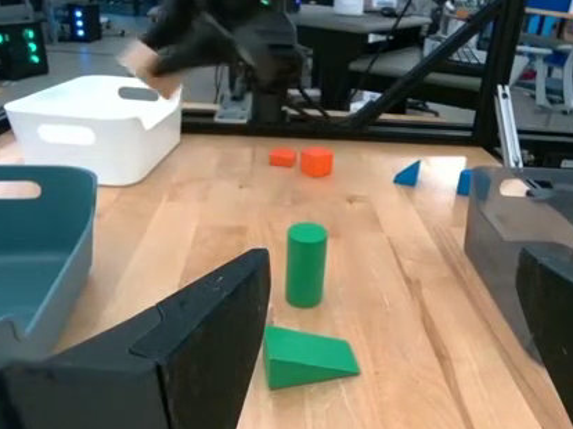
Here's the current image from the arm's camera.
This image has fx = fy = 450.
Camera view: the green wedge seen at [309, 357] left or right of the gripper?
Left

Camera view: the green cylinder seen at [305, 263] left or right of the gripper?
Left

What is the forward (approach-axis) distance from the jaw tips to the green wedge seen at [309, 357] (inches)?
5.2 inches

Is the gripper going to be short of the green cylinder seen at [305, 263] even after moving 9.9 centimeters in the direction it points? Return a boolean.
True

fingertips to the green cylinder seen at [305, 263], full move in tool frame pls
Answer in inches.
Left 1.7 inches; down 4.0 inches; forward 7.7 inches

